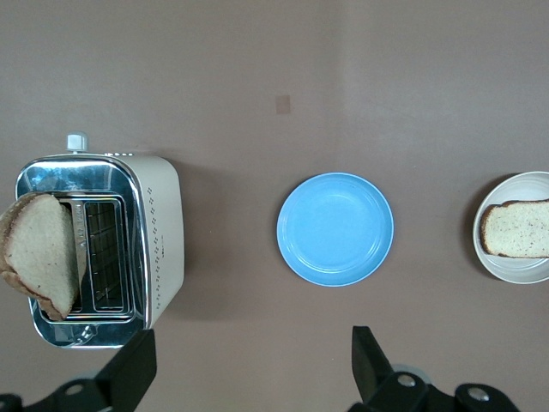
So how far is the slice at pixel (519, 229) from the plate at pixel (491, 262)? Answer: About 0.072 metres.
Range to the plate at pixel (491, 262)? Answer: The camera is 0.584 metres from the plate at pixel (491, 262).
Not the pixel distance, the real one: how far is the point at (321, 172) from the point at (280, 279)? Answer: Roughly 0.203 metres.
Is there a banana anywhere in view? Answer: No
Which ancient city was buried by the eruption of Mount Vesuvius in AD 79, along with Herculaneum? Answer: Pompeii
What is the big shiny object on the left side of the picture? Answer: It is a toaster with a chrome front and white sides.
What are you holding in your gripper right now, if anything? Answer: Nothing
